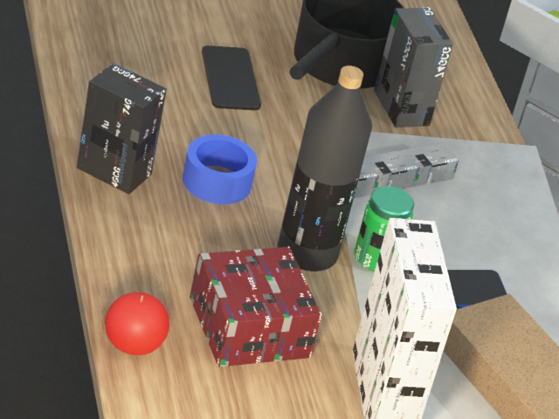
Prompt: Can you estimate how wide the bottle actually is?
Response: ~0.3 ft

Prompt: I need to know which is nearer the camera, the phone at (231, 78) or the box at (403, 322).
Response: the box

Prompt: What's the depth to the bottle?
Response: ~8.4 ft

